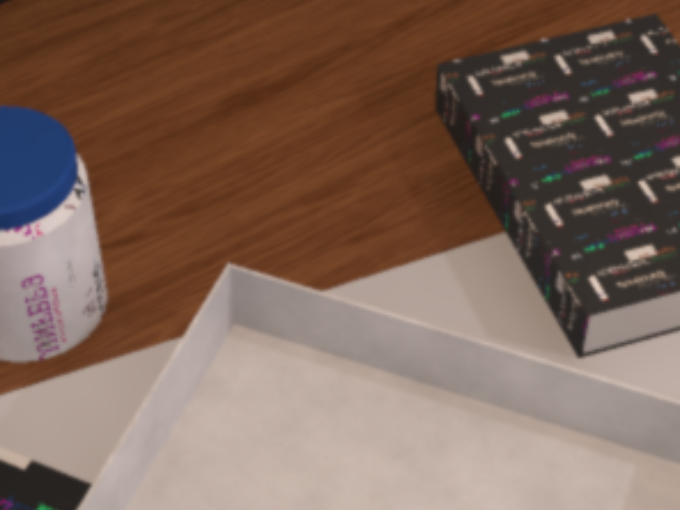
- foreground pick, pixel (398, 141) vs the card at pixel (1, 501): the card at pixel (1, 501)
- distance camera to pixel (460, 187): 91.2 centimetres
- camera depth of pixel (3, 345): 80.5 centimetres
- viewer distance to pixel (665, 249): 83.0 centimetres
